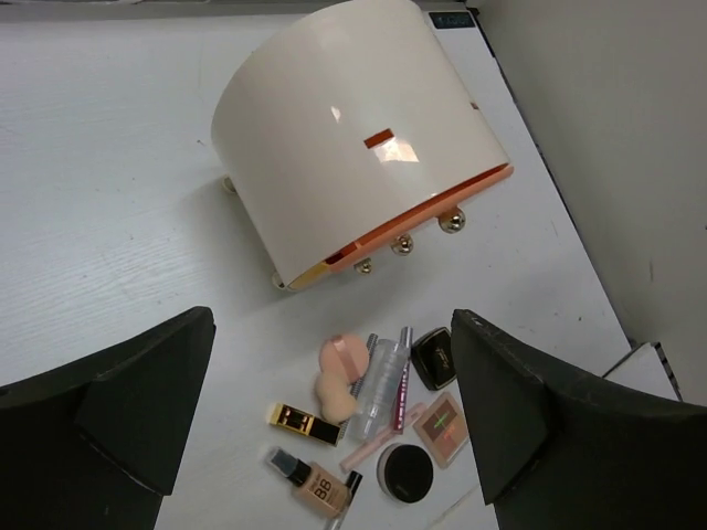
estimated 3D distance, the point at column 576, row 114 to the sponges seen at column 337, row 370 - 67 centimeters
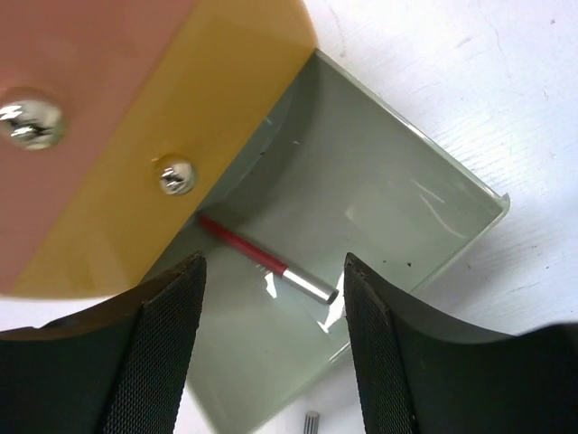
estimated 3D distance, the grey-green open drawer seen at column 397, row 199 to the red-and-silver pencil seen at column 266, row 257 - 11 centimeters
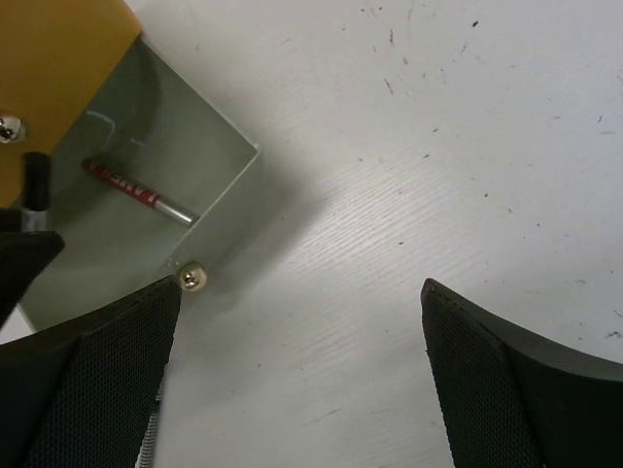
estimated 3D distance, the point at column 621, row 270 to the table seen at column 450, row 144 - 14 centimeters
